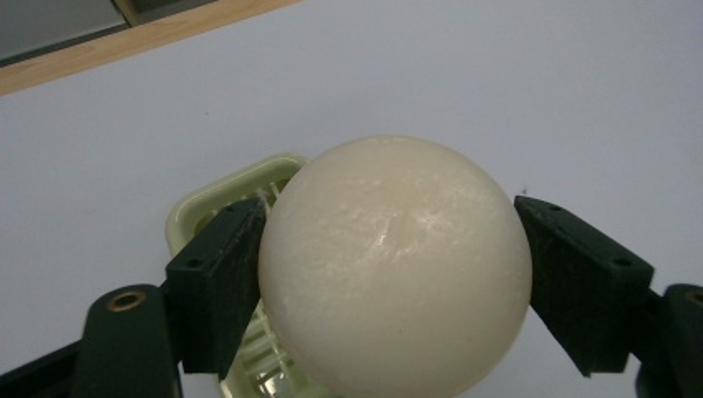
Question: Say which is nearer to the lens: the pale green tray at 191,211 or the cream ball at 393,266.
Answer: the cream ball

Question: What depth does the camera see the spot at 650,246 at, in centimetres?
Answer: 20.1cm

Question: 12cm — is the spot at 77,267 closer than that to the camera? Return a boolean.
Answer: false

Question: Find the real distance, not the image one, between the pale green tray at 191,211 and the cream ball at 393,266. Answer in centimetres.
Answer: 14.7cm

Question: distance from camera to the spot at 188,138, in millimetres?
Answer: 247mm

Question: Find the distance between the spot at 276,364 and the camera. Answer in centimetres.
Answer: 16.4cm

